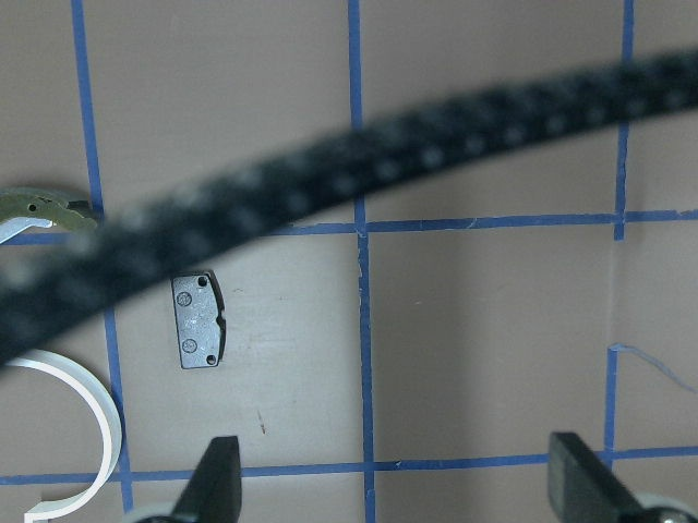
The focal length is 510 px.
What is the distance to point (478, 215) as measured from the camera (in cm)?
47.1

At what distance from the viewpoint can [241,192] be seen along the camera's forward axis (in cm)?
16.5

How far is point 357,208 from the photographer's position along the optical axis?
18.41 inches

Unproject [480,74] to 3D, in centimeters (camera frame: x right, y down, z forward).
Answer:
(11.5, -16.9, 45.3)

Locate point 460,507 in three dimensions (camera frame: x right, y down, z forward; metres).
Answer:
(0.111, 0.248, 0.513)

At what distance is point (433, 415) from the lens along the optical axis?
499 mm

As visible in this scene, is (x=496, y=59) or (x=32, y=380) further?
(x=32, y=380)

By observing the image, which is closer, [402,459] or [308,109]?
[308,109]

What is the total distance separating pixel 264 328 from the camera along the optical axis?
1.582ft

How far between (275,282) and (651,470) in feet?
1.39

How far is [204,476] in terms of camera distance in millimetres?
122

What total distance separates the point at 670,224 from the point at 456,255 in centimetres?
20.5

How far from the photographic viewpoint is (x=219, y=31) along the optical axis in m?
0.44

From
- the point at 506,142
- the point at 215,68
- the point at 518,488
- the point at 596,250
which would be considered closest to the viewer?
the point at 506,142

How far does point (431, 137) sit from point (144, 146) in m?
0.33

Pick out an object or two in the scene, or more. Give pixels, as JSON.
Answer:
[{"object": "black cable", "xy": [328, 163]}]

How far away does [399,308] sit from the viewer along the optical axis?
1.581 ft
